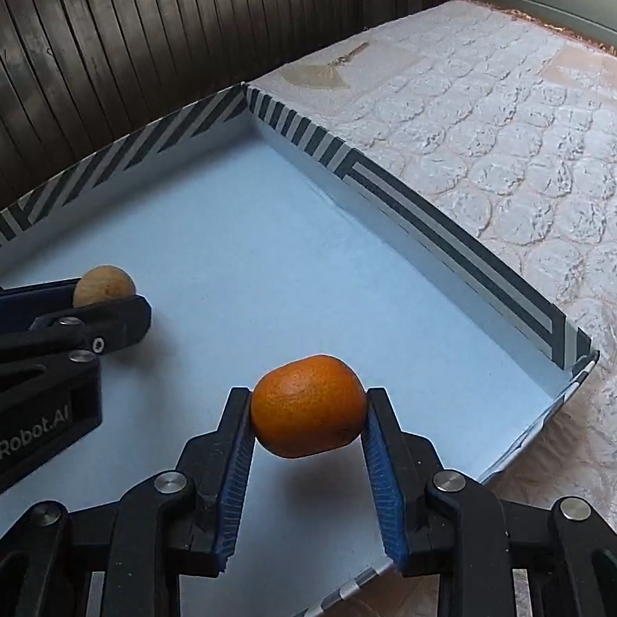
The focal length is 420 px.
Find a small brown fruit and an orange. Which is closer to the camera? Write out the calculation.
Small brown fruit: pixel (105, 283), depth ≈ 14.9 cm
Orange: pixel (310, 403), depth ≈ 10.3 cm
Compare the depths: 10.3 < 14.9
Answer: orange
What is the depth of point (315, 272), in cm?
18.0
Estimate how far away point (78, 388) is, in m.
0.084
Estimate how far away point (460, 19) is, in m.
0.380
